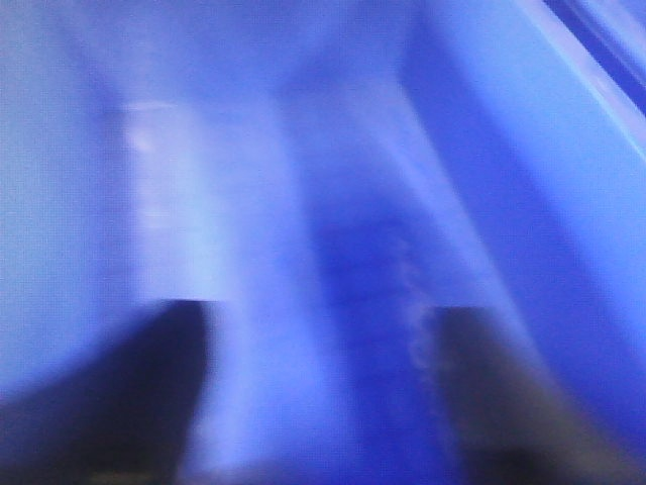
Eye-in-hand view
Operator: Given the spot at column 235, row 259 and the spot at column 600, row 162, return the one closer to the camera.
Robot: The spot at column 600, row 162
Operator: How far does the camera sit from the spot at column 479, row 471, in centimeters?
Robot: 7.8 centimetres
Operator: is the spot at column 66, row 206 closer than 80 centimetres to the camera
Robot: Yes
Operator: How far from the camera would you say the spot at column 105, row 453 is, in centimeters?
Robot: 6.6 centimetres
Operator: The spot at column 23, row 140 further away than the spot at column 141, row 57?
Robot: No
